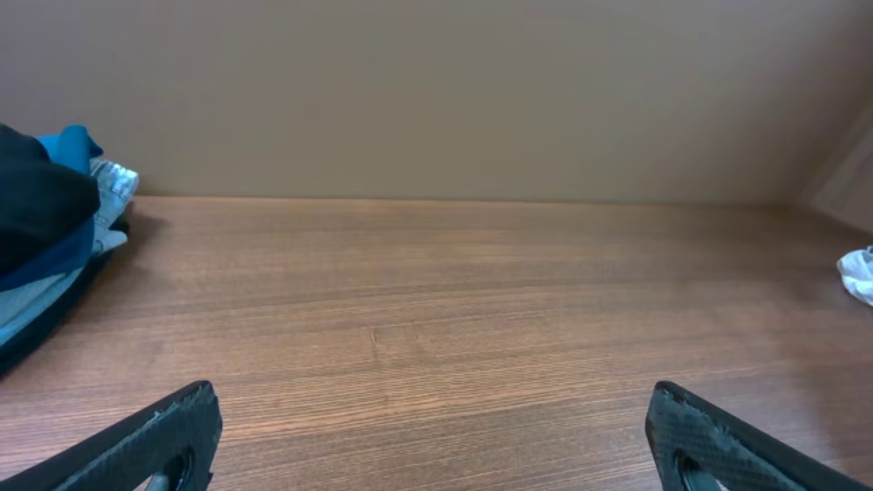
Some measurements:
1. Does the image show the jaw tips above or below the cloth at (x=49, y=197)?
below
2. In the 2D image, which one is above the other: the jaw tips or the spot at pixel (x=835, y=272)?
the spot at pixel (x=835, y=272)
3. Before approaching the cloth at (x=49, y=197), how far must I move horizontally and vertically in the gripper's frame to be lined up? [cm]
left by 28.6 centimeters, then down by 3.6 centimeters
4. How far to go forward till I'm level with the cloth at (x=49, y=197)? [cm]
about 23.4 centimeters
